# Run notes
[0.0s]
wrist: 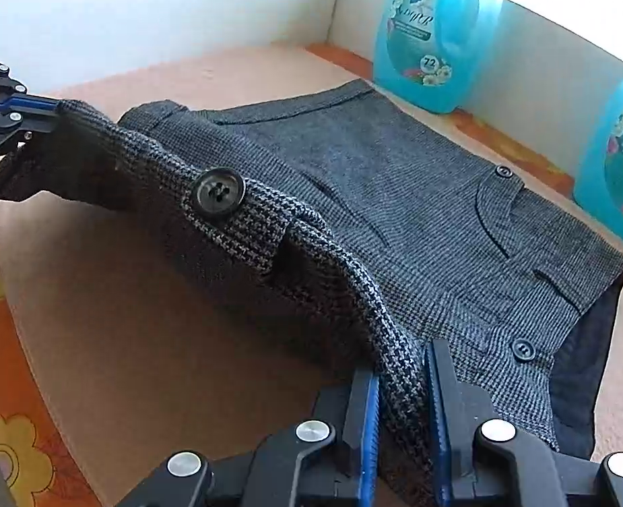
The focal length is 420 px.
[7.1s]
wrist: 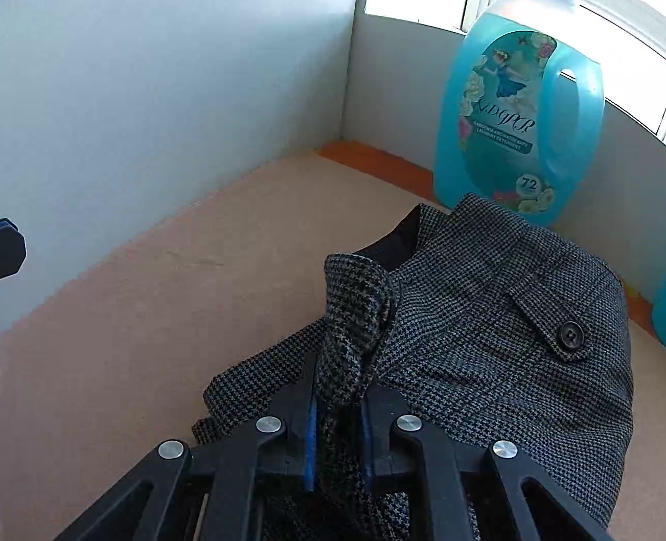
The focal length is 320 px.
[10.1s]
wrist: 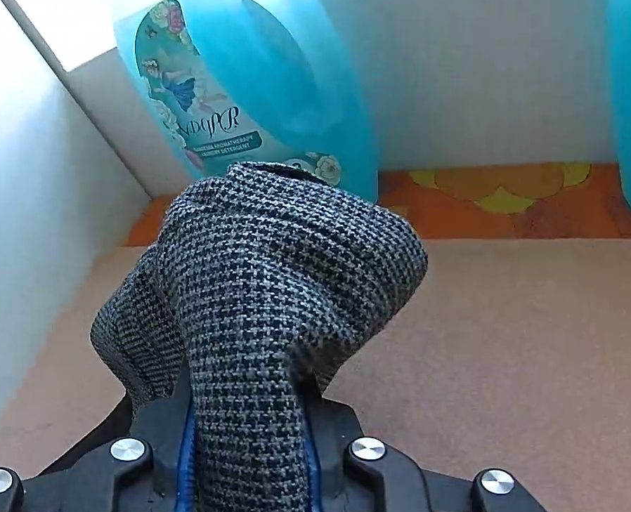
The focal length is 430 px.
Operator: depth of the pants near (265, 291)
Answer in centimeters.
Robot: 8.9 cm
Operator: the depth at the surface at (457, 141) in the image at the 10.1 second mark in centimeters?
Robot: 32.9 cm
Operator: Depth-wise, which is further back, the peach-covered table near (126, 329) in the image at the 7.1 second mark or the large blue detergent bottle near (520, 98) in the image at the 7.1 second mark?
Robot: the large blue detergent bottle
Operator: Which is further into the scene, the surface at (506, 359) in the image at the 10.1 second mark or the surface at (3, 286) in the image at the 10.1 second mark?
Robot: the surface at (3, 286) in the image at the 10.1 second mark
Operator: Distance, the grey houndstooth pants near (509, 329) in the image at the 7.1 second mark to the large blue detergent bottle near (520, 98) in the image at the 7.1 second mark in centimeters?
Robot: 20.9 cm
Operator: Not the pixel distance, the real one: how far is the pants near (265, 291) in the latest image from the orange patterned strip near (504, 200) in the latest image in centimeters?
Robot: 27.3 cm
